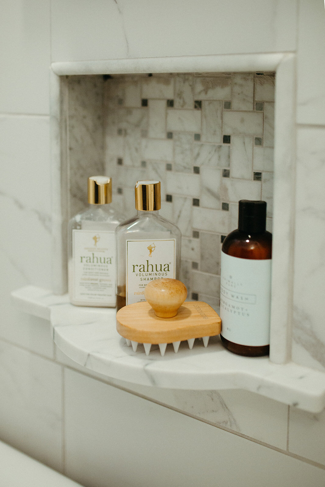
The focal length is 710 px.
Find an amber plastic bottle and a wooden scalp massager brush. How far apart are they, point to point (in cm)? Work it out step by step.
Amber plastic bottle: pixel (246, 283), depth ≈ 74.5 cm
Wooden scalp massager brush: pixel (167, 318), depth ≈ 77.9 cm
Gap across the image ≈ 9.3 cm
Depth gap = 77.9 - 74.5 = 3.4 cm
Total distance = √(gap across the image² + depth gap²) = √(9.3² + 3.4²) = 9.9 cm
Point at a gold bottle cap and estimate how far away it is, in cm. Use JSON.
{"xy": [147, 196], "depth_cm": 81.0}
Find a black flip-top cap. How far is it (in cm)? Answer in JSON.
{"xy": [252, 216], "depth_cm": 74.7}
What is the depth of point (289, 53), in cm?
69.8
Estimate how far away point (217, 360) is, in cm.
76.3
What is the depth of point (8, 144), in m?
0.938
